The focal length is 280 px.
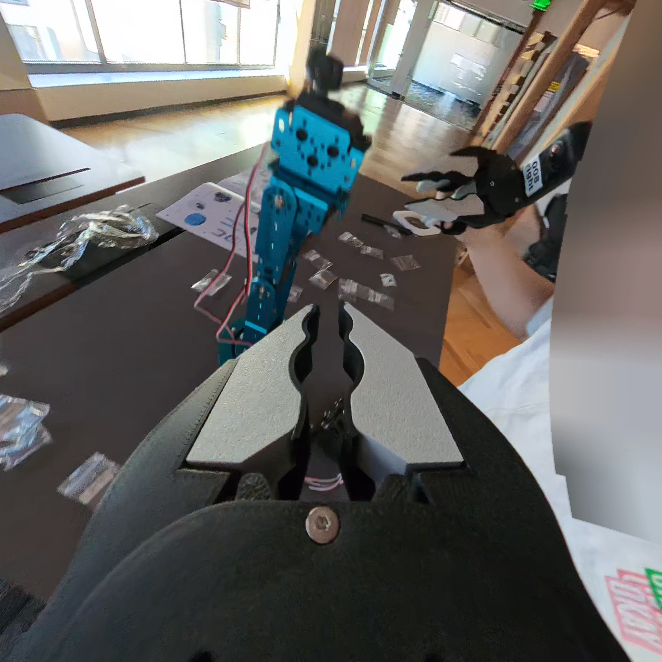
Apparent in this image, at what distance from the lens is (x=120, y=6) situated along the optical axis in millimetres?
2862

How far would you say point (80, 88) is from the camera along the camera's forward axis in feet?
8.60

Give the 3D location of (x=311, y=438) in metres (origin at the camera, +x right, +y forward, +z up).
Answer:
(-0.027, 0.372, -0.144)

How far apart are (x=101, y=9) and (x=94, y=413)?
4.53 m

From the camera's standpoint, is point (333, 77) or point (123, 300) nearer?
point (333, 77)

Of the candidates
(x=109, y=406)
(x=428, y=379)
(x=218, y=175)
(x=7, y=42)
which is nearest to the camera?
(x=428, y=379)

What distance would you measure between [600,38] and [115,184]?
7569 mm

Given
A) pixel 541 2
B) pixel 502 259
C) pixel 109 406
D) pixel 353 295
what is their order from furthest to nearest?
pixel 541 2
pixel 353 295
pixel 502 259
pixel 109 406

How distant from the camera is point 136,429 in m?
0.33

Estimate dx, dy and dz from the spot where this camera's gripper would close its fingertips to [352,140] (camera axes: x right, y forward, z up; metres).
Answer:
(0.014, 0.011, 0.098)

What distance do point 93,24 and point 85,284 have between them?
421.0 cm

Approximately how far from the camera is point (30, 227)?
474 mm

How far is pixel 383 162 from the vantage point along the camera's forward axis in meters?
4.52

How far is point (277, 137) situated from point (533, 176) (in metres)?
0.33

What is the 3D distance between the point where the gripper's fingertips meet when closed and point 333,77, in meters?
0.13

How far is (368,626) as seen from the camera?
39 mm

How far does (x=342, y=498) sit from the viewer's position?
1.117ft

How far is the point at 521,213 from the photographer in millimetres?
2502

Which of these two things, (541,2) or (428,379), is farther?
(541,2)

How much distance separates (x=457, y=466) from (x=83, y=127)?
13.877 ft

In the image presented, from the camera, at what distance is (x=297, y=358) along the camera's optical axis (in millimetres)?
98

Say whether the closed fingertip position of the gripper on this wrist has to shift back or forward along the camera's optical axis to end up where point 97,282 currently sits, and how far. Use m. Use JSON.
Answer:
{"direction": "forward", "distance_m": 0.288}

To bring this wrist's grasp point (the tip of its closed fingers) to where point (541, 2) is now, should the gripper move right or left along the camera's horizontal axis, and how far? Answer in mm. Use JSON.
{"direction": "right", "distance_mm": 3639}

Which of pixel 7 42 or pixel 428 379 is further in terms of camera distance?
pixel 7 42

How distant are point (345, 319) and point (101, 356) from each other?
1.310 ft

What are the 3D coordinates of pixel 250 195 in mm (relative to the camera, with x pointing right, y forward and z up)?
(-211, 730, 356)

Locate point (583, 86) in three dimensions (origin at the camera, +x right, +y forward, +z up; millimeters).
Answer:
(4520, 4964, 4378)
